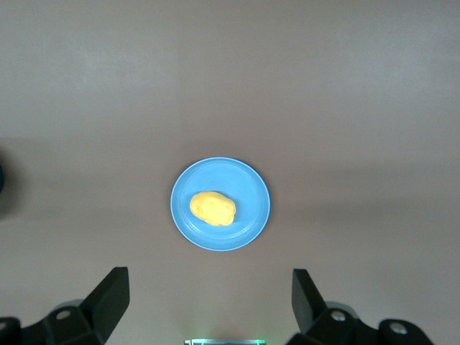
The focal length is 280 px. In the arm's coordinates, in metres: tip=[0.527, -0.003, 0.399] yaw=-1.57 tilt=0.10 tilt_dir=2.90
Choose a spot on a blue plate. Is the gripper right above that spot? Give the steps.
Blue plate: at (224, 175)
Where the gripper would land: (229, 161)
Gap right in the picture ≈ -0.010 m
Gap up in the picture ≈ -0.029 m
Picture right, in the arm's axes = (cos(yaw), sin(yaw)) = (cos(-1.57), sin(-1.57)) = (0.001, -1.000)
Picture up, in the arm's axes = (-sin(yaw), cos(yaw)) = (1.000, 0.001)
Move = gap right × picture right + gap up × picture up = -0.010 × (0.001, -1.000) + (-0.029) × (1.000, 0.001) = (-0.029, 0.010) m
New position = tip + move = (0.527, -0.003) + (-0.029, 0.010) = (0.498, 0.007) m
Distance to move = √((-0.029)² + 0.010²) = 0.031 m
Lined up (within 0.02 m)? 0.031 ≥ 0.02, so no
